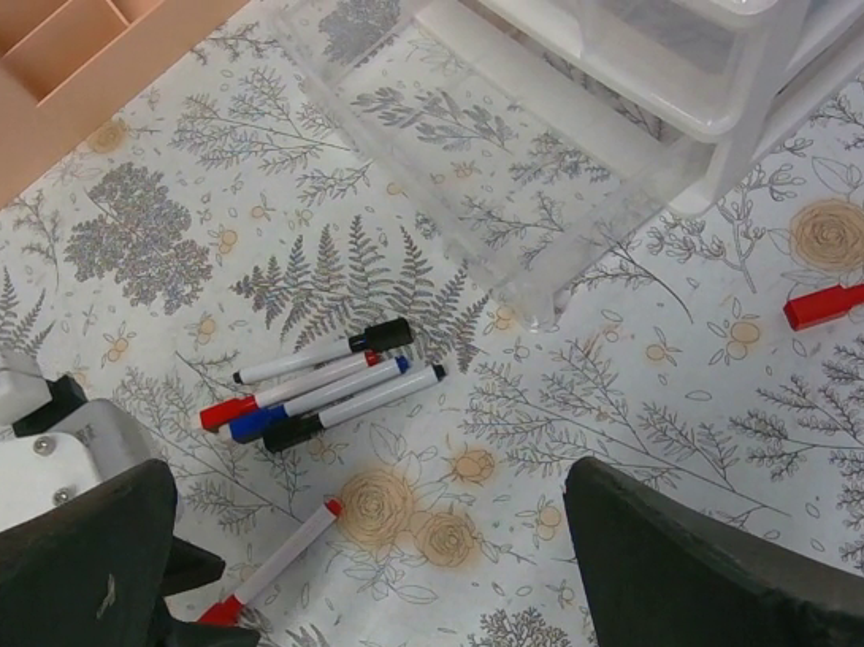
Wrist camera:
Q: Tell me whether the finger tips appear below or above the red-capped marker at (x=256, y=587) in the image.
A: above
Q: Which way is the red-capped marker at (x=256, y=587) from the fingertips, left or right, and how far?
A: 60 millimetres to the left
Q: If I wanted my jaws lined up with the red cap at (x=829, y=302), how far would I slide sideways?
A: 213 millimetres to the right
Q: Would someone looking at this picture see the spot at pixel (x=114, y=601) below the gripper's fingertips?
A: yes
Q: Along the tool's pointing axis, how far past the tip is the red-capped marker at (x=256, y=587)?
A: about 67 millimetres
